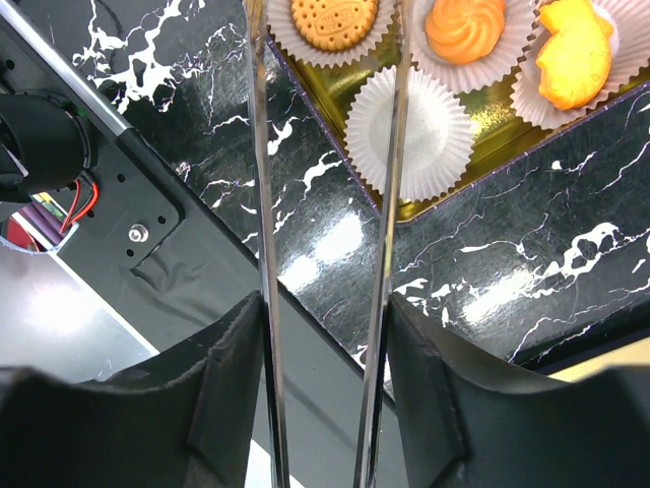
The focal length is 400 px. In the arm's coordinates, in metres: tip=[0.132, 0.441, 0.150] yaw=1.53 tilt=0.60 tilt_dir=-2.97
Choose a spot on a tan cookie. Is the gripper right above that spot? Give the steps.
Tan cookie: at (332, 24)
Spot straight below the gripper: (355, 221)
Gap right in the picture: about -0.010 m
Gap up in the picture: about 0.118 m
Picture right, in the arm's axes = (cos(yaw), sin(yaw)) = (cos(1.53), sin(1.53)) = (0.041, 0.999)
Picture up, in the arm's axes = (-sin(yaw), cos(yaw)) = (-0.999, 0.041)
Move = gap right * picture right + gap up * picture up = -0.010 * (0.041, 0.999) + 0.118 * (-0.999, 0.041) = (-0.118, -0.005) m
Goal = tip + move = (0.132, 0.441) + (-0.118, -0.005) = (0.014, 0.436) m
Distance to move = sqrt((-0.118)^2 + (-0.005)^2) = 0.118 m
Lined up (within 0.02 m)? 0.118 >= 0.02, so no
